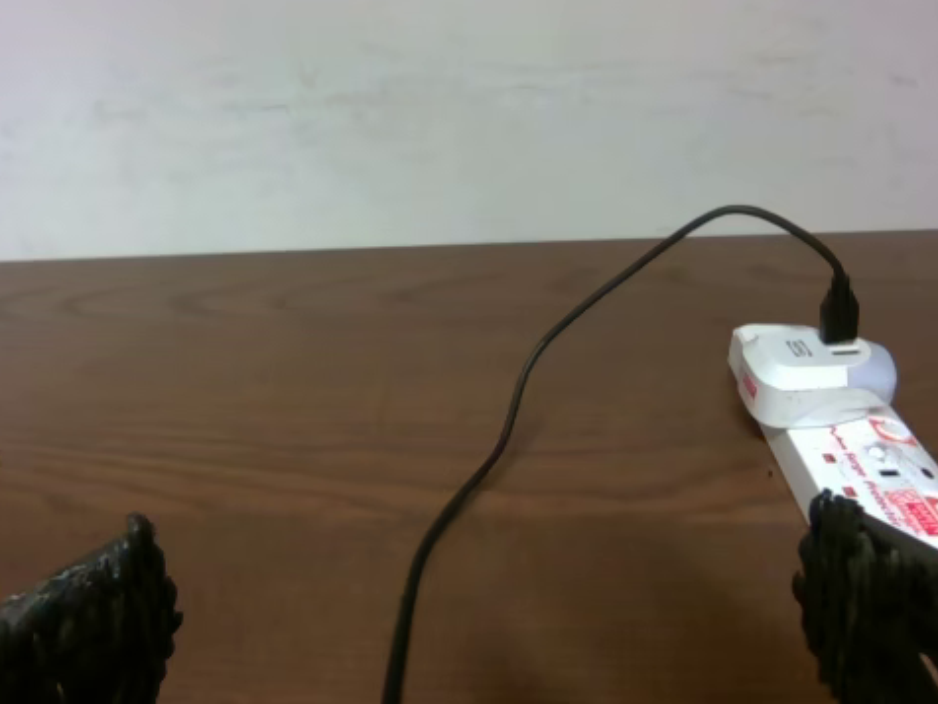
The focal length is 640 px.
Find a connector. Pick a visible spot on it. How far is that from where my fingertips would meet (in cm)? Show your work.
Where the fingertips would meet: at (467, 581), depth ≈ 9.5 cm
Connector: at (840, 308), depth ≈ 31.8 cm
Ahead = object depth - fingertip depth = 31.8 - 9.5 = 22.3 cm
Right of the fingertips ≈ 18.6 cm
Down from the fingertips ≈ -5.4 cm
Straight-line distance = sqrt(ahead^2 + right^2 + down^2) = sqrt(22.3^2 + 18.6^2 + (-5.4)^2) = 29.5 cm
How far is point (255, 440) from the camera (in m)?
0.39
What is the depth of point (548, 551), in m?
0.31
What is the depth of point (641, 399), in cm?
39.8
